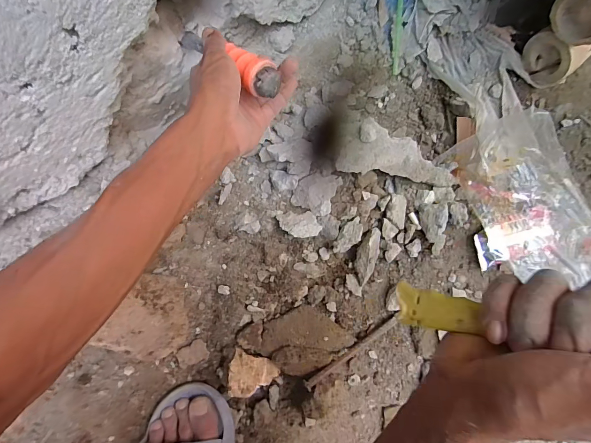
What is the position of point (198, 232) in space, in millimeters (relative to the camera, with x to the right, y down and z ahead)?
(-125, 15, 428)

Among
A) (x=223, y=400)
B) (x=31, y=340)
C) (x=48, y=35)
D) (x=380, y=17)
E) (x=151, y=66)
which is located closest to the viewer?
(x=31, y=340)

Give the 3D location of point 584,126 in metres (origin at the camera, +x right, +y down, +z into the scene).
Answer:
(0.434, -0.143, 0.498)

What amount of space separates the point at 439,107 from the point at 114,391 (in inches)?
22.87

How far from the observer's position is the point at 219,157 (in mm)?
281

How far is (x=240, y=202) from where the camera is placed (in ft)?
1.47

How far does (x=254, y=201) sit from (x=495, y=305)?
312 mm

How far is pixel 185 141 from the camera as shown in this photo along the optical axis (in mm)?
262

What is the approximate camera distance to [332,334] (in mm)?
434

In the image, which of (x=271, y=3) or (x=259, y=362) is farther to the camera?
(x=259, y=362)

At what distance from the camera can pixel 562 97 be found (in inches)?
19.79

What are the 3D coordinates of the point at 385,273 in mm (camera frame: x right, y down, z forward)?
(126, 73, 461)

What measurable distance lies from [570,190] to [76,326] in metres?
0.58

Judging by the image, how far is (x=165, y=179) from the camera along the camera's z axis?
256 millimetres

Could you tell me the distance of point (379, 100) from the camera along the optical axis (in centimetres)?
47.4

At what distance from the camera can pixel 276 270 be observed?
433mm

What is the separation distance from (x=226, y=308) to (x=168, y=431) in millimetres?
162

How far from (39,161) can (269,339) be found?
1.062ft

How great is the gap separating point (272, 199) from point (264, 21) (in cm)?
21.5

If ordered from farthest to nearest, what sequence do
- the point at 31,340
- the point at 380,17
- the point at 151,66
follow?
the point at 380,17, the point at 151,66, the point at 31,340

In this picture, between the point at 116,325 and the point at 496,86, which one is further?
the point at 496,86

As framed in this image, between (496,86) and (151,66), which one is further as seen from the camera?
(496,86)

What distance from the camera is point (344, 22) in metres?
0.46
